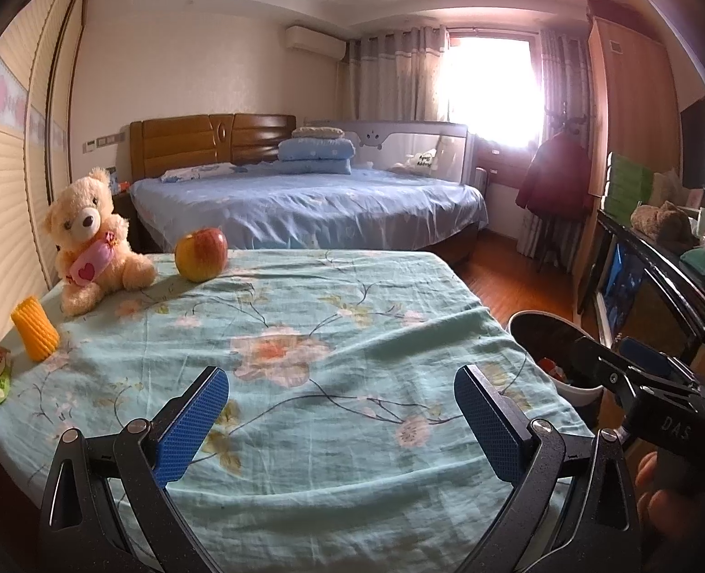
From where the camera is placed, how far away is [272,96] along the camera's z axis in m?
2.408

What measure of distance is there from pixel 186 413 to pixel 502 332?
0.358 meters

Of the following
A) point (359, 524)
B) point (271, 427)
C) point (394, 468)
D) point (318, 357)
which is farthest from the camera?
point (318, 357)

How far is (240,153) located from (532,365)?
280.0 centimetres

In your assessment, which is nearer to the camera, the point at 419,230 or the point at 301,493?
the point at 301,493

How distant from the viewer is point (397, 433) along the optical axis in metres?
0.203

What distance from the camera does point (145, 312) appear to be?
315 millimetres

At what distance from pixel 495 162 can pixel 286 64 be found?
244.1 cm

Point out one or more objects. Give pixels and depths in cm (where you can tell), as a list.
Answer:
- teddy bear [91, 237]
- flowery green sheet [334, 352]: 28.7 cm
- big bed [306, 207]: 71.6 cm
- toy corn cob [35, 327]

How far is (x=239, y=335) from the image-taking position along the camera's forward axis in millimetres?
302

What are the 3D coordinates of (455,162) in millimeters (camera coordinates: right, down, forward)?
(761, -904, 1827)

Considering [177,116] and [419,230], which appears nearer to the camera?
[419,230]

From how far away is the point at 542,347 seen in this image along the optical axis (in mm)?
426

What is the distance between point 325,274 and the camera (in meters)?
0.454

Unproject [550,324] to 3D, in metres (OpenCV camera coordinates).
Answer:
(0.362, 0.068, 0.416)

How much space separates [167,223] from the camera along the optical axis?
79.0cm

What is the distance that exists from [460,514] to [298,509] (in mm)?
110

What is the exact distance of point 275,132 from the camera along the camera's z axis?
2565 mm
